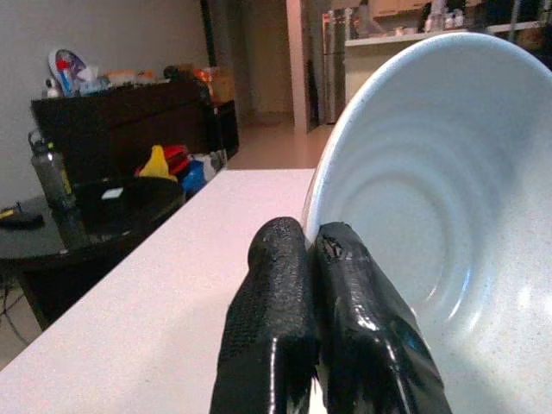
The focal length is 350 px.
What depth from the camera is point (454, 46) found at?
9.7 centimetres

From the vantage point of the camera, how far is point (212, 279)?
0.43 metres

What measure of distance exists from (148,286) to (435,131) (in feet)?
1.24

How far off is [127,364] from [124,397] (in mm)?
35

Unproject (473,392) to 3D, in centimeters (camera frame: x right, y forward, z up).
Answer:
(7.7, 13.7, -7.3)

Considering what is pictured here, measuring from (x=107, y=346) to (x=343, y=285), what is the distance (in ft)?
1.12

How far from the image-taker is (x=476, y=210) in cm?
15.6

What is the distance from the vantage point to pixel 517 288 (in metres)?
0.15

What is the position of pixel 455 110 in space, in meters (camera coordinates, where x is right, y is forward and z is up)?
(0.068, 0.133, 0.037)

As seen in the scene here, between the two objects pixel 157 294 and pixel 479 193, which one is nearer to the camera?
pixel 479 193

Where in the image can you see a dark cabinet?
(130, 121)

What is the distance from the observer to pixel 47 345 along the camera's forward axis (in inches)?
13.51

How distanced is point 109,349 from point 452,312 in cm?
30.8

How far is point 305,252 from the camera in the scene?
78 mm

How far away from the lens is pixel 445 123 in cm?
13.7

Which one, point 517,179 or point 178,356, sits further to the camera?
point 178,356

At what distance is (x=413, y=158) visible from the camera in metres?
0.14

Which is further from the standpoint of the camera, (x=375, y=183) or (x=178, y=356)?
(x=178, y=356)
